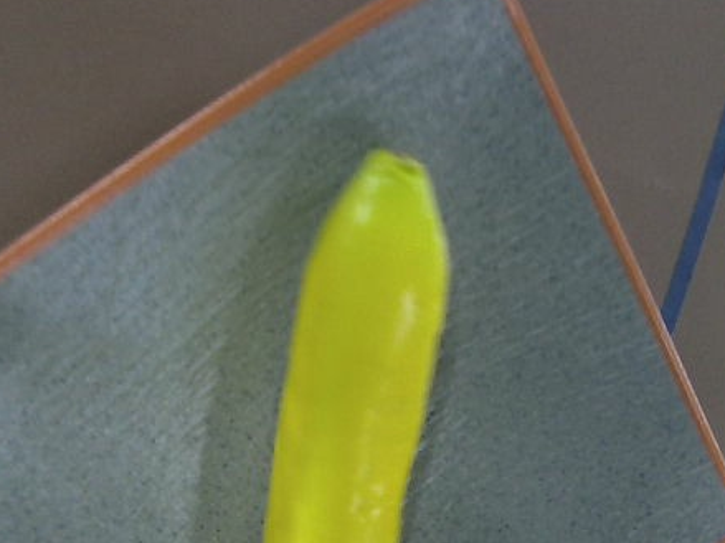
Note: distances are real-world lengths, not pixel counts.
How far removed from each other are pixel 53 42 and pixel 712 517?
252mm

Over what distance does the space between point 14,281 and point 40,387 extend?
0.093 feet

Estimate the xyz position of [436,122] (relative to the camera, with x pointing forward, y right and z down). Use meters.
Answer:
(0.193, 0.019, -0.037)

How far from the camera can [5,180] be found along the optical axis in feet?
0.69

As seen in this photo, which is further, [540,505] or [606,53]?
[606,53]

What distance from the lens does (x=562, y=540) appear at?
0.802ft

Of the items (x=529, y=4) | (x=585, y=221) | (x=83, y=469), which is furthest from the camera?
(x=529, y=4)

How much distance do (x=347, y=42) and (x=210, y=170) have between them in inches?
1.65

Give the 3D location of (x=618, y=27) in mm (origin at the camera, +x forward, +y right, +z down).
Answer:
(272, 91, -87)

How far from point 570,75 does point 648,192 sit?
2.30 inches

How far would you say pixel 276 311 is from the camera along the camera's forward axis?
203 millimetres

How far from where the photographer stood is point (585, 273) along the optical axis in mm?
220

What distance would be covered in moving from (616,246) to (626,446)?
6.9 cm

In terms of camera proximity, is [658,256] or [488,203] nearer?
[488,203]

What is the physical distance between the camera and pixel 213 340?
196mm

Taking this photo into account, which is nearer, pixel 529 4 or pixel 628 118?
pixel 529 4

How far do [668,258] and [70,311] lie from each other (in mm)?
229

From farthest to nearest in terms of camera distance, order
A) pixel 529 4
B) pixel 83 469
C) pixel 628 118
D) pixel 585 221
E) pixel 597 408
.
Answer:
pixel 628 118 > pixel 529 4 > pixel 597 408 > pixel 585 221 > pixel 83 469

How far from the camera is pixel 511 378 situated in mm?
228

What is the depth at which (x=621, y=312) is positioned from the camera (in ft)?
0.75

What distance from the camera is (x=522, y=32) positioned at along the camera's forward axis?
18.5 cm

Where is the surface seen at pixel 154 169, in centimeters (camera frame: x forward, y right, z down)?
(16.6, -4.4, -2.2)

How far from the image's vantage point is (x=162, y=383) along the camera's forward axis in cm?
19.3
